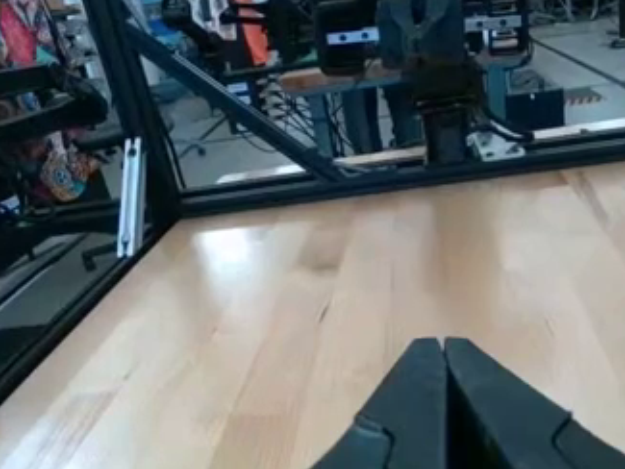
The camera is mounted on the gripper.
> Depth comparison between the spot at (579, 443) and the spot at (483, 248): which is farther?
The spot at (483, 248)
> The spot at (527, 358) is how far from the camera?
379 mm
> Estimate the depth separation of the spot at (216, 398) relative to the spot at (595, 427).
100 mm
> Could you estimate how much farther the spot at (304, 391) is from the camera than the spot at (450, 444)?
315 mm
